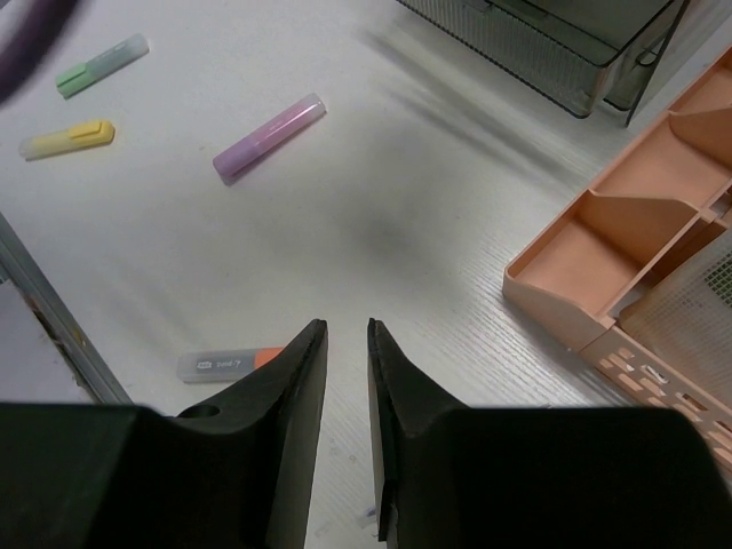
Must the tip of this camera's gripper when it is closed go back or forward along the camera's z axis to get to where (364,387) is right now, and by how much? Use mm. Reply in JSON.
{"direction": "forward", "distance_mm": 188}

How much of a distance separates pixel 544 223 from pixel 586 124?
0.307ft

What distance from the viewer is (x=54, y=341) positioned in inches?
16.45

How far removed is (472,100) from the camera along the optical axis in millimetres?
391

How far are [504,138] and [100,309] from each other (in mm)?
398

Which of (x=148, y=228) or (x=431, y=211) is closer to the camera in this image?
(x=431, y=211)

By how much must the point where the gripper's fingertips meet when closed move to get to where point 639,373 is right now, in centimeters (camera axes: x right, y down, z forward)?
(16.1, 3.5, 10.1)

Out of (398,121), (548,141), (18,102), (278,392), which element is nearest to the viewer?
(278,392)

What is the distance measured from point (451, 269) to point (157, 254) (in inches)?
10.81

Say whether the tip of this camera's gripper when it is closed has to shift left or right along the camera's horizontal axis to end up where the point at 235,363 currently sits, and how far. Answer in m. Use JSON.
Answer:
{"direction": "left", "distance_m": 0.098}

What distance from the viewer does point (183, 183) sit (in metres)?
0.441

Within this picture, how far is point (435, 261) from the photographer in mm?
355

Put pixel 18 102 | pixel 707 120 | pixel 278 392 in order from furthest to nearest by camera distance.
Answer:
pixel 18 102 > pixel 707 120 > pixel 278 392

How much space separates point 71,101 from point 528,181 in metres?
0.522

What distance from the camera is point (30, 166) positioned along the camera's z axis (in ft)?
1.655

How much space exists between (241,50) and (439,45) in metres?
0.213

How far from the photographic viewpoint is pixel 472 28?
31.7 cm

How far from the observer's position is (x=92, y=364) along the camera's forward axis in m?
0.402

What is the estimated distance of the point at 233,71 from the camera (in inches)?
18.55

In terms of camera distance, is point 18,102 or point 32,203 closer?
point 32,203

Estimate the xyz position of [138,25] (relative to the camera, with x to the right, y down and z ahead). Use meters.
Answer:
(-0.275, -0.309, 0.534)

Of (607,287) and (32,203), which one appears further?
(32,203)

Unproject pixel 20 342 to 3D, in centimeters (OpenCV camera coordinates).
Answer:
(-33.2, 5.9, 42.4)

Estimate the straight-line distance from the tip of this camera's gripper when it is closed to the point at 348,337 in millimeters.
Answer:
205

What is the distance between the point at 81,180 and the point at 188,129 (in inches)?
5.19

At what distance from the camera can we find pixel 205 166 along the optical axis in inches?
17.37

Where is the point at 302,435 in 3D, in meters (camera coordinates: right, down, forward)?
(-0.013, 0.030, 0.087)
